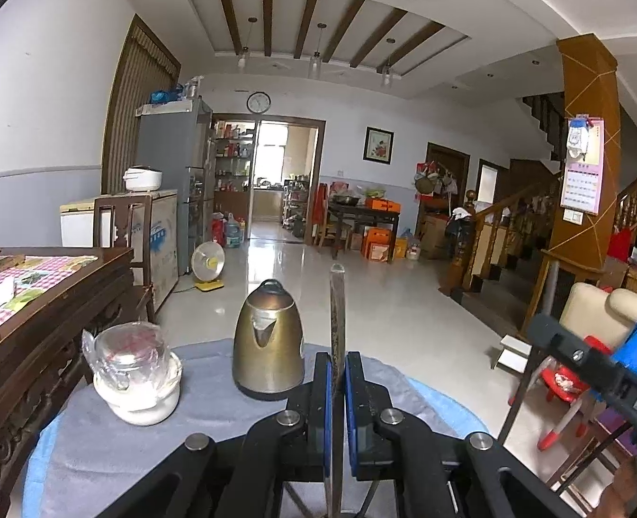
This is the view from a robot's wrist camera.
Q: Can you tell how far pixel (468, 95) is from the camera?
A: 3.76 metres.
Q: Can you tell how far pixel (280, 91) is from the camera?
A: 3.98 metres.
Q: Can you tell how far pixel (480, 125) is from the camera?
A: 4.50 metres.
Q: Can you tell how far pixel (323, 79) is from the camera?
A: 3.89 metres.
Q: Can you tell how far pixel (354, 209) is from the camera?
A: 4.11 metres.
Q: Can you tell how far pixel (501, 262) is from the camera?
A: 2.94 metres.
